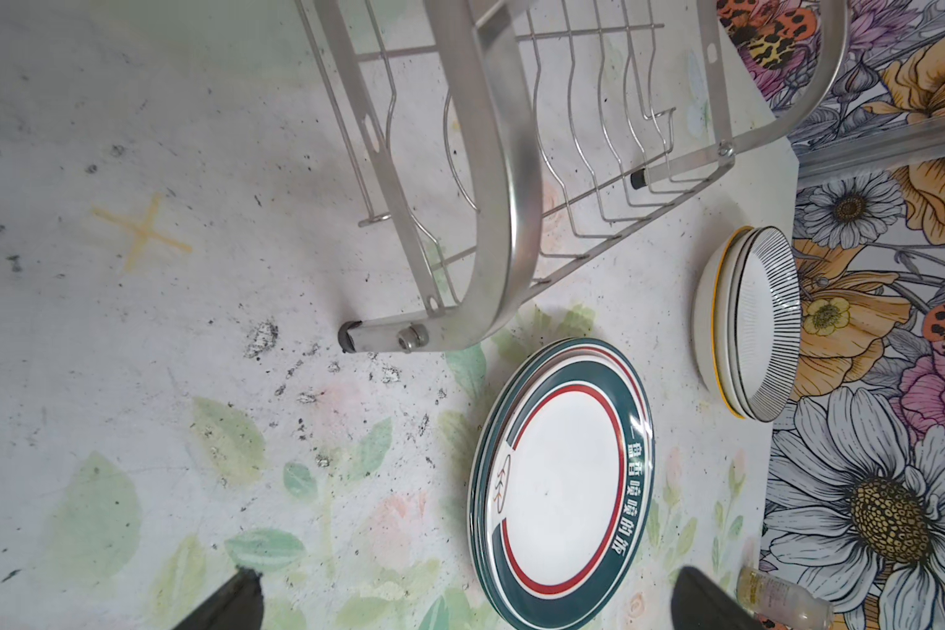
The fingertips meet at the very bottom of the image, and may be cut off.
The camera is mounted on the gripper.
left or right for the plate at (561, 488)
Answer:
right
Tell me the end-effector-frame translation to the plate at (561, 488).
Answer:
71 mm to the right, 135 mm down, 177 mm forward
